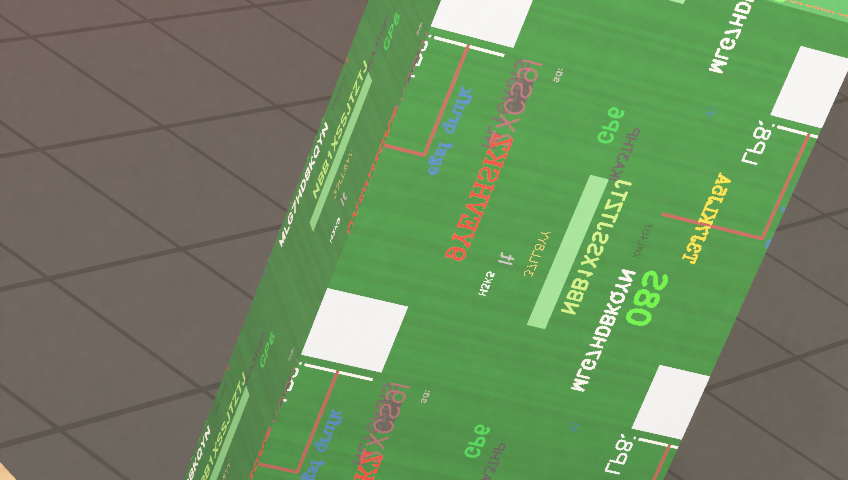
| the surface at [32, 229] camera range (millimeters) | 902 |
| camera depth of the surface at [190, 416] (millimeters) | 842 |
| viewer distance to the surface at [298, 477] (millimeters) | 737 |
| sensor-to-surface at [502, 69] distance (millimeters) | 701 |
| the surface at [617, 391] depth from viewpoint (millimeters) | 743 |
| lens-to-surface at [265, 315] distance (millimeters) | 751 |
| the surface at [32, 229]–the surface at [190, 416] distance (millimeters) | 87 |
